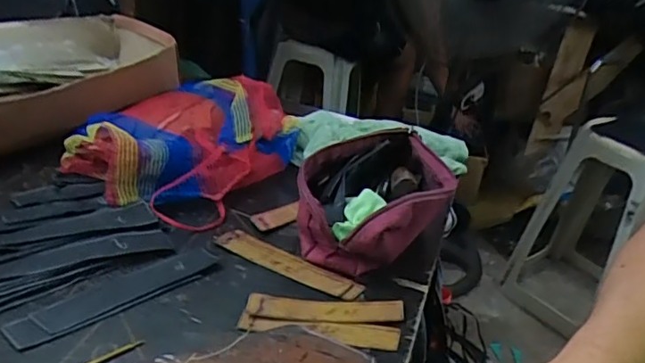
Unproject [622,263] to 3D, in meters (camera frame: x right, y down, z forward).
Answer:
(0.187, 0.051, 0.343)

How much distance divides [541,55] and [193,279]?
142.9 centimetres

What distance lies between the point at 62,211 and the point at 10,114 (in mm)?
129

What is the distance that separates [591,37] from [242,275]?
4.762 ft

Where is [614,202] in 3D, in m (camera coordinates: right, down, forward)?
(0.877, 0.064, 1.656)

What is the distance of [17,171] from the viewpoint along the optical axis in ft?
1.830

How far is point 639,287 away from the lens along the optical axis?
1.039ft

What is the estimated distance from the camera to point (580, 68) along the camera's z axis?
1.623 m

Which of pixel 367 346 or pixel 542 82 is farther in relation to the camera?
pixel 542 82

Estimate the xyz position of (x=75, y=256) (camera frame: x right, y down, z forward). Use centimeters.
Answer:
(-19.7, 6.0, 44.0)

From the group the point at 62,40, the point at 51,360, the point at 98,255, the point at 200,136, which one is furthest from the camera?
the point at 62,40

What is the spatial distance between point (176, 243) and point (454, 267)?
1.304 metres

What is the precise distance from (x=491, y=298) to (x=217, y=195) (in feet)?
4.134

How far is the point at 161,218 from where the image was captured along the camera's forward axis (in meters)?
0.492

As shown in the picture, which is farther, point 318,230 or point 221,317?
point 318,230

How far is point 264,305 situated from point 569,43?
1.429m

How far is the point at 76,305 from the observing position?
1.316ft

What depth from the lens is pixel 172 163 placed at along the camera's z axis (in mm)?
524

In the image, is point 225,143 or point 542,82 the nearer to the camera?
point 225,143

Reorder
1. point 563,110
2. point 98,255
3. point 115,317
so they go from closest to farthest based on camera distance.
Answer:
point 115,317
point 98,255
point 563,110

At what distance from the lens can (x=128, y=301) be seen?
0.412 m

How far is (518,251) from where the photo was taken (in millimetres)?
1587

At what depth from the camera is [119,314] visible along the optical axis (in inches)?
15.76
